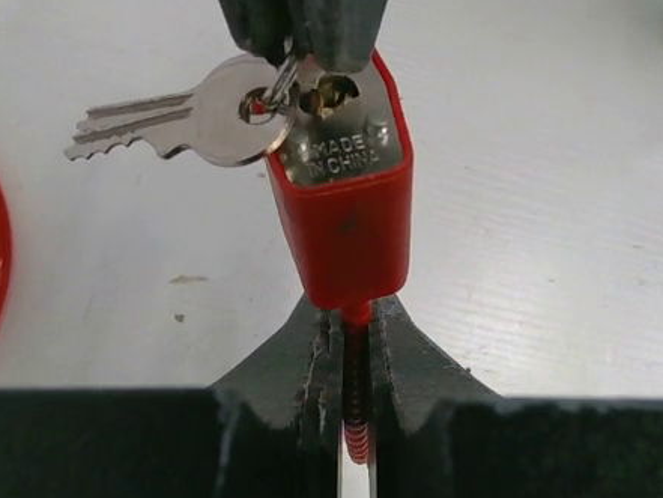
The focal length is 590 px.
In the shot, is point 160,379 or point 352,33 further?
point 160,379

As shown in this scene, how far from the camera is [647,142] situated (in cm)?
30.2

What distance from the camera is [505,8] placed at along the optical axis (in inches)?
12.44

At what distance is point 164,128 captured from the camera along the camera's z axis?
7.8 cm

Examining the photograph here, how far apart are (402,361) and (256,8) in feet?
0.182

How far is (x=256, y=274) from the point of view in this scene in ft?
0.843

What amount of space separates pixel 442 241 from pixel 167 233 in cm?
12.3

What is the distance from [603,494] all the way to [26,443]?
3.2cm

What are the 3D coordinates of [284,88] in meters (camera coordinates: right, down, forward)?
(-0.006, -0.020, 0.074)

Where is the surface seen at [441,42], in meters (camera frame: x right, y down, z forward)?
(0.058, -0.109, 0.304)

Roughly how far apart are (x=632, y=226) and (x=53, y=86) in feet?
0.935

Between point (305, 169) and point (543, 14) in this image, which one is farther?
point (543, 14)

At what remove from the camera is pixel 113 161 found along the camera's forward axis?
0.264m

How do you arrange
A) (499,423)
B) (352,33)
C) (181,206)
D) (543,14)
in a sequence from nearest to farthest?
(499,423)
(352,33)
(181,206)
(543,14)

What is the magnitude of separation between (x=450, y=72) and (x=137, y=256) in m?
0.178

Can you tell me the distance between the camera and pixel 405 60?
0.298 meters

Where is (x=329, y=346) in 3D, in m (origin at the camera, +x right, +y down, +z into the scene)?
(0.000, 0.016, 0.101)

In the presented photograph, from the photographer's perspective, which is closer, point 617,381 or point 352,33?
point 352,33

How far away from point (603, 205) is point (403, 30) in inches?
5.36

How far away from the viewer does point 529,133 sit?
0.295 m

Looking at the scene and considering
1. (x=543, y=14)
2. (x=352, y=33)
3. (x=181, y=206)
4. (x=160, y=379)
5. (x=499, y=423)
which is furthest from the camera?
(x=543, y=14)

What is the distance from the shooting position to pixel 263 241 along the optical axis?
0.262 m

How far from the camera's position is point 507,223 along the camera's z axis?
27.8 cm
